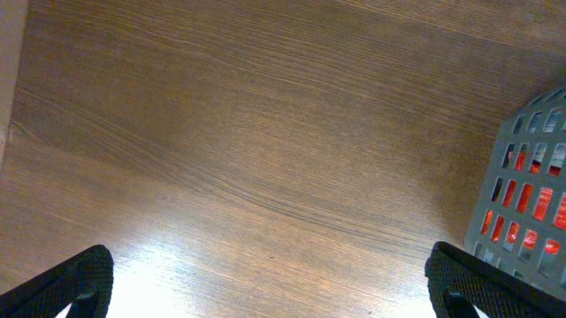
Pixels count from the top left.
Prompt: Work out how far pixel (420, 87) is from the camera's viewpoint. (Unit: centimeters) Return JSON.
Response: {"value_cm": 34.1}

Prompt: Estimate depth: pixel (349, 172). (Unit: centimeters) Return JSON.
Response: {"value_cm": 35.9}

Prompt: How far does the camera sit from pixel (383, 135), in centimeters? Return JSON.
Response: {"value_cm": 35.1}

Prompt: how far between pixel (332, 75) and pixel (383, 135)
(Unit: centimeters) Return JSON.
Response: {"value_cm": 9.7}

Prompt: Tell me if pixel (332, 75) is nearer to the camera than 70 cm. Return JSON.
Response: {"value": true}

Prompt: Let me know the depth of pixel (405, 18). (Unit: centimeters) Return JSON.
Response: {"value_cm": 33.9}

